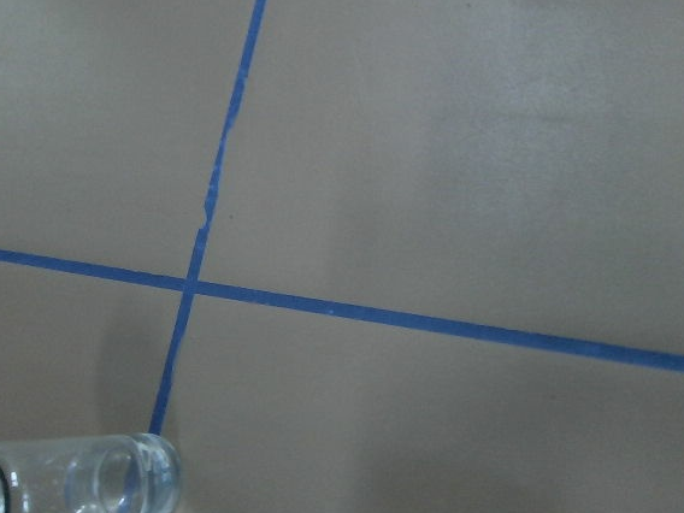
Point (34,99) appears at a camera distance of 50 cm.
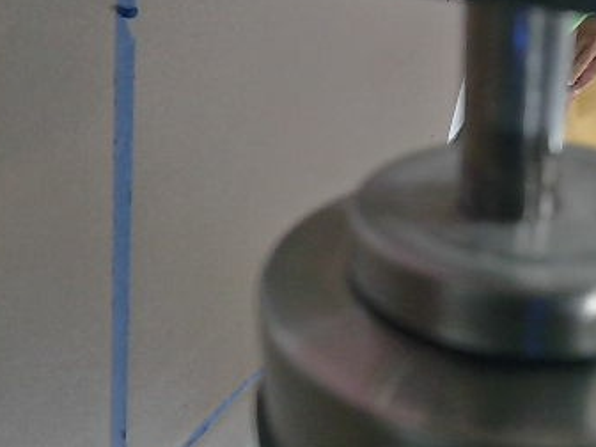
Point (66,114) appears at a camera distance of 29 cm.
